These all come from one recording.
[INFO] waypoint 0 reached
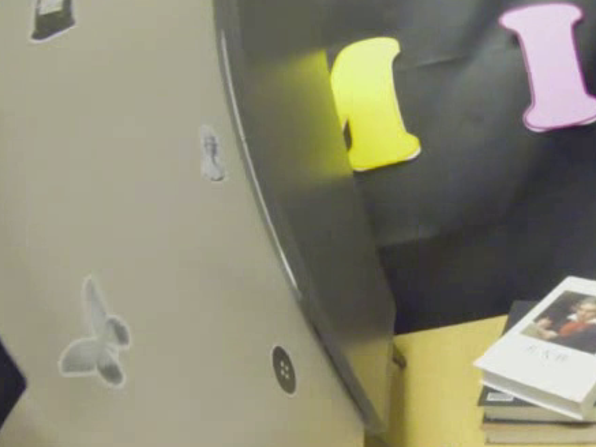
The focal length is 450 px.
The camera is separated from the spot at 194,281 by 27 centimeters.
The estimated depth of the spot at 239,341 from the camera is 29 centimeters.
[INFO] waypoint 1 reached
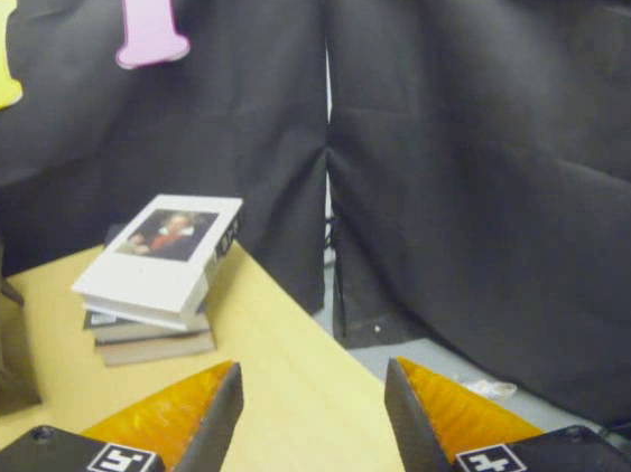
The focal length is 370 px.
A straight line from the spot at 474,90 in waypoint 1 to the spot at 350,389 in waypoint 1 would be 71 centimeters long.
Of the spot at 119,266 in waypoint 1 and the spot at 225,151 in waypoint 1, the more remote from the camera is the spot at 225,151 in waypoint 1.
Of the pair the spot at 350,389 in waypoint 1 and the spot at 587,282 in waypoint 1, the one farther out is the spot at 587,282 in waypoint 1.
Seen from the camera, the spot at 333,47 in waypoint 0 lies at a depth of 91 centimeters.
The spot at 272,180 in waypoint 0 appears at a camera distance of 39 centimeters.
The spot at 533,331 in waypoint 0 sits 51 centimeters from the camera.
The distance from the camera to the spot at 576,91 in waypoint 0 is 74 centimeters.
